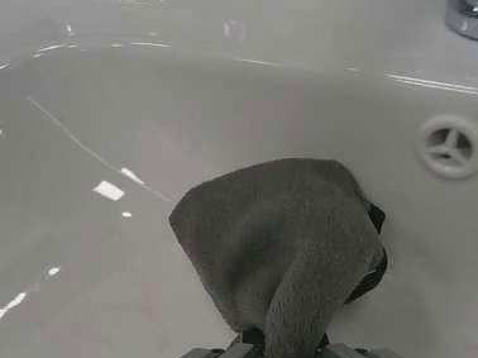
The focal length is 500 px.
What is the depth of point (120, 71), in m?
0.283
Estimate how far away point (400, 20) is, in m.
0.230
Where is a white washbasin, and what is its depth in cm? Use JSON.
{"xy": [39, 129], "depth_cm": 29.8}
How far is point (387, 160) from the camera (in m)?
0.219
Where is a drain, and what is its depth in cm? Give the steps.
Pixel: (449, 144)
Edges: (450, 117), (450, 177)
Span in the image = 177 - 117 = 60 px
Real span ~ 2.6 cm
Depth = focal length * real span / span in the image = 500 * 2.6 / 60 = 21.7 cm
